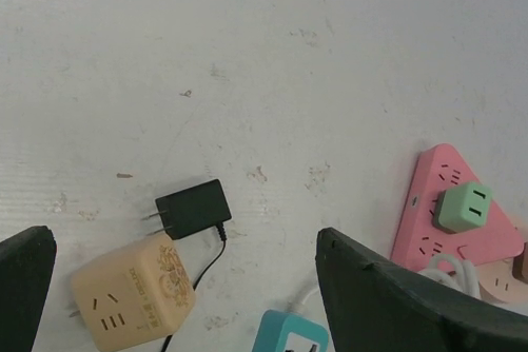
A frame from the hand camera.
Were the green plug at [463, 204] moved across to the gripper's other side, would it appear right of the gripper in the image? no
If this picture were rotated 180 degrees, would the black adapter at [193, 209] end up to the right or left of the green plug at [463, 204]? right
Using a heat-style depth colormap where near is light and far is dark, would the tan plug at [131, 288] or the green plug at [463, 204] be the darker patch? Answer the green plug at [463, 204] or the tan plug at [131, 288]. the green plug
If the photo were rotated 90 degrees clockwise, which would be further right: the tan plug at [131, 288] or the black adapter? the black adapter
